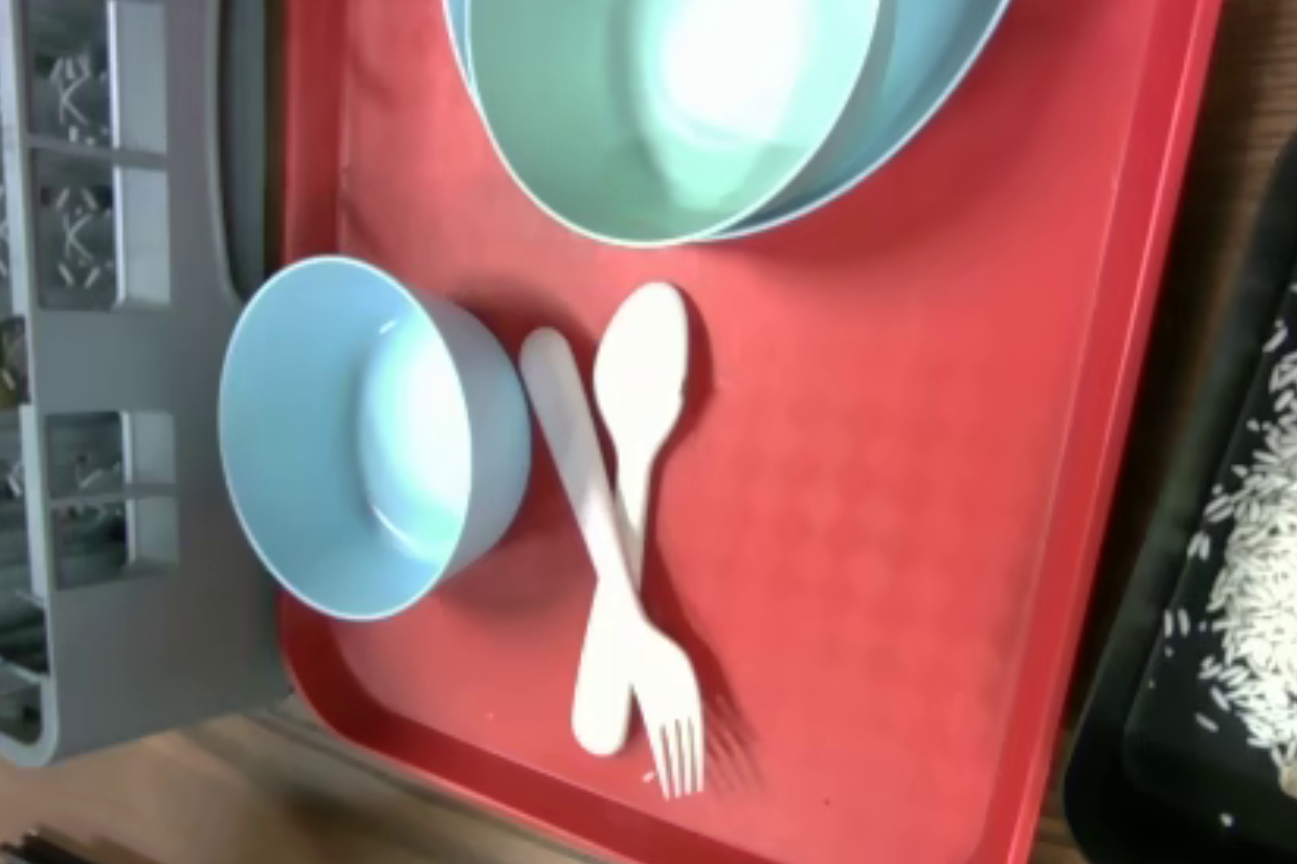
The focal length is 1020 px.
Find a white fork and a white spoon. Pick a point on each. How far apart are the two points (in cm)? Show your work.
White fork: pixel (664, 673), depth: about 33.0 cm
White spoon: pixel (642, 359), depth: about 31.8 cm
Difference in the image plane: about 9.9 cm
Depth difference = 33.0 - 31.8 = 1.2 cm
Distance = sqrt(difference in the image plane^2 + depth difference^2) = sqrt(9.9^2 + 1.2^2) = 10.0 cm
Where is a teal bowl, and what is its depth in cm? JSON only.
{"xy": [375, 444], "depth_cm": 38.7}
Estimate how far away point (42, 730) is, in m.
0.38
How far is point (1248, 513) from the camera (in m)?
0.25
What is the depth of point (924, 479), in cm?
28.8
